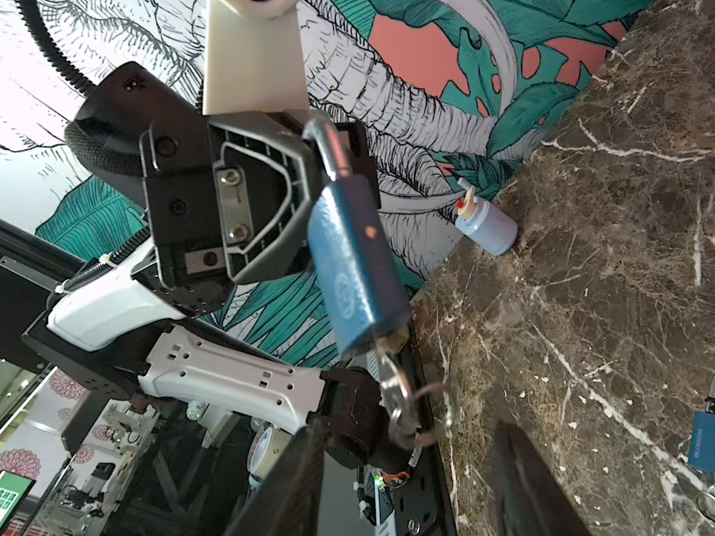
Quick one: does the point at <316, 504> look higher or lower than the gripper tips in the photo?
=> In the photo, the point at <316, 504> appears lower than the gripper tips.
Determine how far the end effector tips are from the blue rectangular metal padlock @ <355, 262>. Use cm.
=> 4.1 cm away.
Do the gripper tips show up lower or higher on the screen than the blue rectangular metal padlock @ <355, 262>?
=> In the picture, the gripper tips appear lower than the blue rectangular metal padlock @ <355, 262>.
